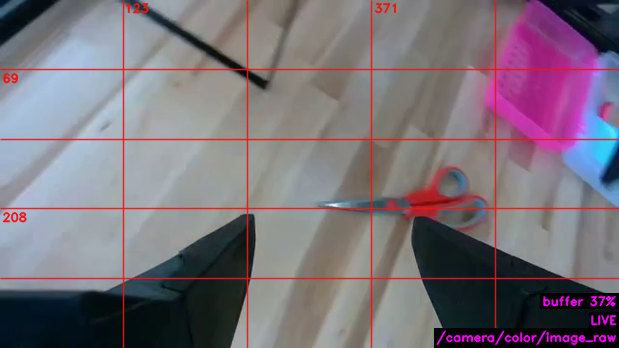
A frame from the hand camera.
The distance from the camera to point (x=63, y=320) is 0.034 m.
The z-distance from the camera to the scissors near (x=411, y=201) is 0.341 m.
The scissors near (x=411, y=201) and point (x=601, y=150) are 0.302 m apart.
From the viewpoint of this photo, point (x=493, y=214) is 0.378 m away.
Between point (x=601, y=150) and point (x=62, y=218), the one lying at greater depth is point (x=601, y=150).
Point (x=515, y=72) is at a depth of 0.457 m.
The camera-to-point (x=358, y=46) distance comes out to 0.389 m.
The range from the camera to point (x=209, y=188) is 0.289 m.
